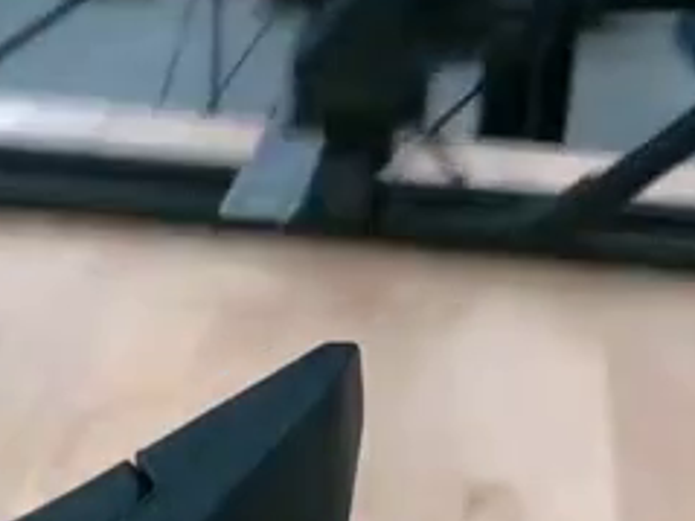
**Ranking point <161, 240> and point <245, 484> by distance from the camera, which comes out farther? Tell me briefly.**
Point <161, 240> is further.

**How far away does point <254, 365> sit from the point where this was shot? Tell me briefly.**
Looks like 54.7 cm.

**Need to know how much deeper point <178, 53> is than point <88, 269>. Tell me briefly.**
Close to 259.5 cm.

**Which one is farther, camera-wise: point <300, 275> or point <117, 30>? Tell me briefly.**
point <117, 30>

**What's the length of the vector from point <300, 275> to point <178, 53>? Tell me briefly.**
Estimated: 273.9 cm.

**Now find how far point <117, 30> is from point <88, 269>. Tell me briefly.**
293.8 cm or so.

